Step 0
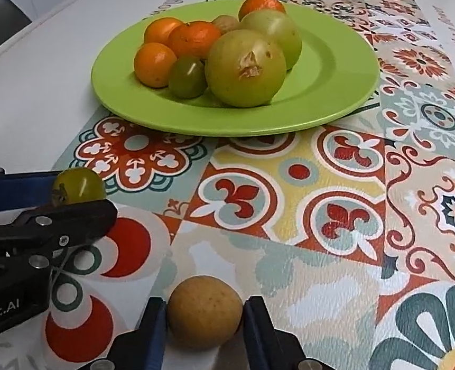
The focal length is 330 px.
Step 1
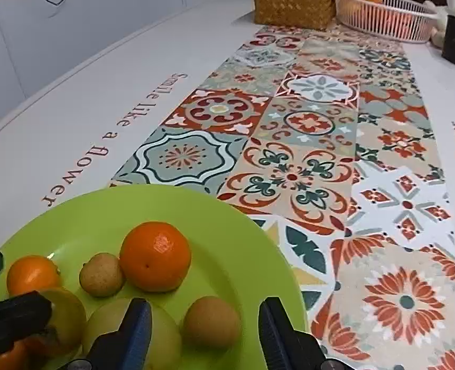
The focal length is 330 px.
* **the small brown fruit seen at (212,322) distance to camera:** 14.6 cm
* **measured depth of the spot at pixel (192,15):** 77.4 cm
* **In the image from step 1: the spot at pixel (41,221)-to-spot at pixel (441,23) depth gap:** 33.0 cm
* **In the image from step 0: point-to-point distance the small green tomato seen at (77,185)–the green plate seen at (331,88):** 16.3 cm
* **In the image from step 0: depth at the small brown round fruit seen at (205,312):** 10.6 cm
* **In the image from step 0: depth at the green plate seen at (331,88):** 20.0 cm
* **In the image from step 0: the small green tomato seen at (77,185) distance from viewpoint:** 14.4 cm
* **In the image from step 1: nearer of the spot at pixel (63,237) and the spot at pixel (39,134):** The spot at pixel (63,237)
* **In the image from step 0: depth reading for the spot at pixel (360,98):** 18.2 cm
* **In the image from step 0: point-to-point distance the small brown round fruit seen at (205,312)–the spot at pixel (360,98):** 15.2 cm
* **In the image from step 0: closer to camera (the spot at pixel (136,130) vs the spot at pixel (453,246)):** The spot at pixel (453,246)
